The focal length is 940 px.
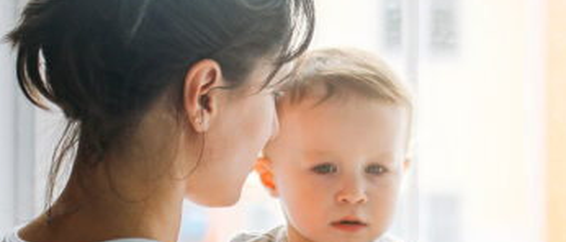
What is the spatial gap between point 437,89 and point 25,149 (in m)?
0.51

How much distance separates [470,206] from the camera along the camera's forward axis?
1179 mm

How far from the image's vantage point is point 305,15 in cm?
85

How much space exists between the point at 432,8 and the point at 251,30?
432 millimetres

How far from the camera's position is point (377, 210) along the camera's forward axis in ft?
3.59

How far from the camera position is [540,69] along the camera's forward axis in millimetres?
1157

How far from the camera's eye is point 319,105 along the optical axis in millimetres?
1088

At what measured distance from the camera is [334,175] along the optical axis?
109cm

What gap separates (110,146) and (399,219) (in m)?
0.50

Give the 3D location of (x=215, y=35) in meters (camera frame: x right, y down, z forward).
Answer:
(-0.05, -0.07, 0.77)

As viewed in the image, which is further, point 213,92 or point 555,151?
point 555,151

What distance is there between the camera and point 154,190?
2.62ft

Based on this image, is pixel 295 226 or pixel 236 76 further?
pixel 295 226

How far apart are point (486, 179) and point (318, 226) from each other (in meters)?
0.23

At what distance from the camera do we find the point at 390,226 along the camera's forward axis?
3.80ft

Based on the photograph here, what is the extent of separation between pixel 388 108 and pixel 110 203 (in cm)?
40

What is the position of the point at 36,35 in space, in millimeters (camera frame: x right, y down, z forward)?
(-199, -70, 791)

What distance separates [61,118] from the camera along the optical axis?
112 cm

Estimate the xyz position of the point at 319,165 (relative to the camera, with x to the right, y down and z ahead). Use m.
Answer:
(0.04, 0.05, 1.10)

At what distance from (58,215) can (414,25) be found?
54 centimetres

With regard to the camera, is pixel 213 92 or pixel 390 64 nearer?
pixel 213 92
